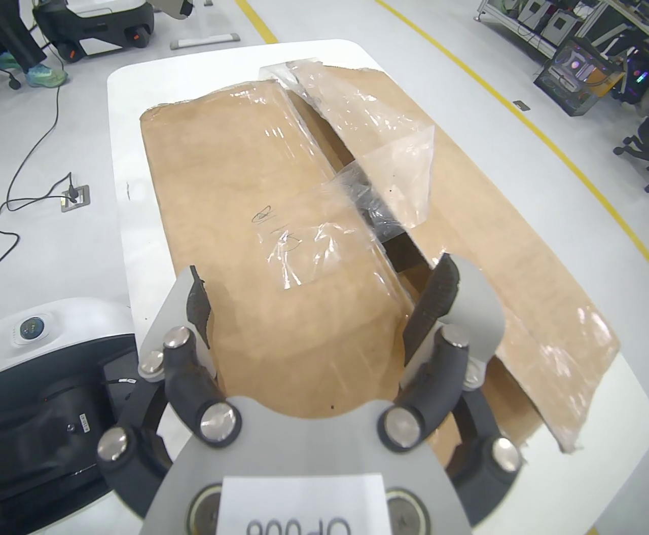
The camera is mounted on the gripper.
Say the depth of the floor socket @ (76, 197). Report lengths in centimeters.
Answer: 100.9 centimeters.
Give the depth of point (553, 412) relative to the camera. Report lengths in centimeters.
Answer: 11.7 centimeters.
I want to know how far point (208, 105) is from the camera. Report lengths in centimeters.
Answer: 19.3 centimeters.
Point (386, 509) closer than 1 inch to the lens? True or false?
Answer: False.
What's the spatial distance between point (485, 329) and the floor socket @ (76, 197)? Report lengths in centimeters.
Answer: 146.4 centimeters.
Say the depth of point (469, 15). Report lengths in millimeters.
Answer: 2461 millimeters.
